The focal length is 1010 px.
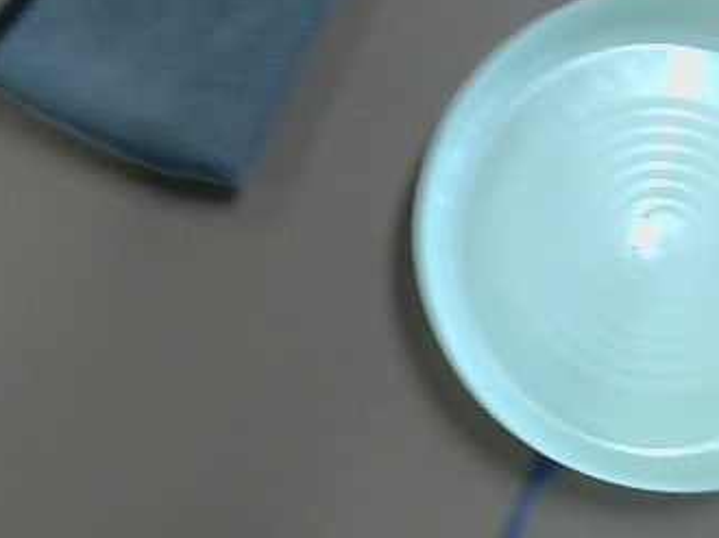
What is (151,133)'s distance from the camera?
37.7cm

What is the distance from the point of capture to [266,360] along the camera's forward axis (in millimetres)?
376

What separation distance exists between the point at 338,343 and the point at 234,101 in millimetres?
98

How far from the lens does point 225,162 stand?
0.376 m

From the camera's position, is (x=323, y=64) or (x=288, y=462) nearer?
(x=288, y=462)

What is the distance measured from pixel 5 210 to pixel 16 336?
4.9 centimetres

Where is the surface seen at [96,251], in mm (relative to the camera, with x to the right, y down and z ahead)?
(-100, -7, 384)

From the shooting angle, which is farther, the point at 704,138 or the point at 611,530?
the point at 704,138

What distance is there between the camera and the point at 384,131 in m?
0.397

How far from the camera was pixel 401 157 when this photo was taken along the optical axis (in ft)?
1.295

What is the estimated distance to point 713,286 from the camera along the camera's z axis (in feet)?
1.260

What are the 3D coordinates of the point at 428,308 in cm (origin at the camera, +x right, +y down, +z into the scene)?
(2.5, 1.5, 37.2)

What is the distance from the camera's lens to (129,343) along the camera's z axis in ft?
1.235

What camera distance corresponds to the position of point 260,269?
384 millimetres

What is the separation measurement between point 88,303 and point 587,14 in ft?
0.721

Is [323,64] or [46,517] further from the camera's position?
[323,64]

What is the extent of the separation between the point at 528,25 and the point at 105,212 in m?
0.180

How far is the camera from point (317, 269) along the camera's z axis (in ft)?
1.262

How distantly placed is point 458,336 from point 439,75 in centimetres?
10.5

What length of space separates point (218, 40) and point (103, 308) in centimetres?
10.9

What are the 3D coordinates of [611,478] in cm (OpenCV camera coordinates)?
(9.1, 7.6, 36.1)
